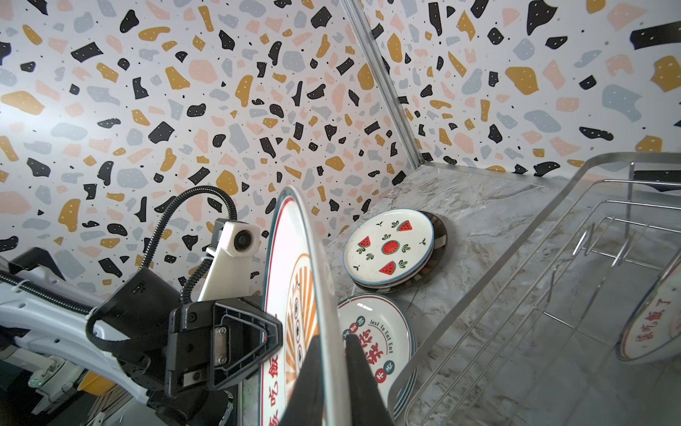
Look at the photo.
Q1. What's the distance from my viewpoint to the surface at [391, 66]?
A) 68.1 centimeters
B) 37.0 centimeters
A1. A) 68.1 centimeters

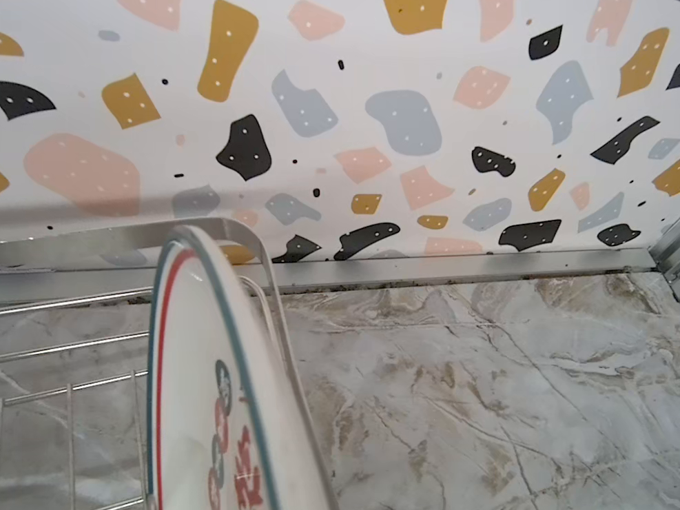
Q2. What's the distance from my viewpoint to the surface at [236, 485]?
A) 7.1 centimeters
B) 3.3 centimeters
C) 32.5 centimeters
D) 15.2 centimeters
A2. D) 15.2 centimeters

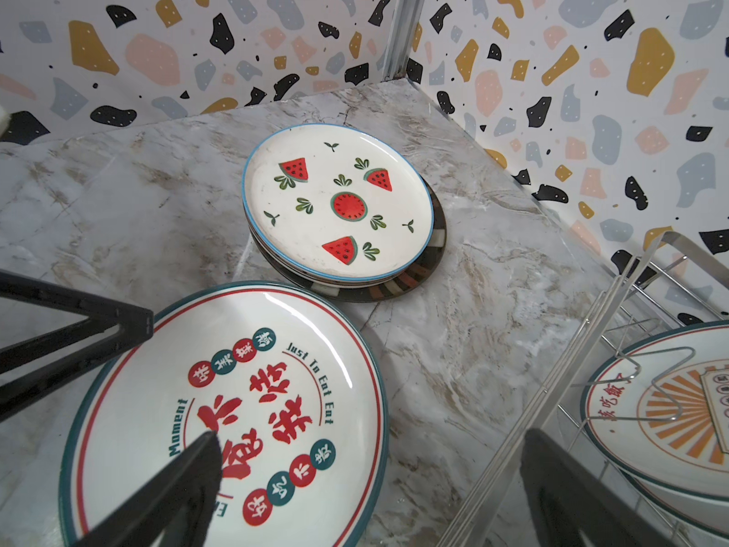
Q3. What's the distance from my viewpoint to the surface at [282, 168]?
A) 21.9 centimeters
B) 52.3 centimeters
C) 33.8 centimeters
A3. C) 33.8 centimeters

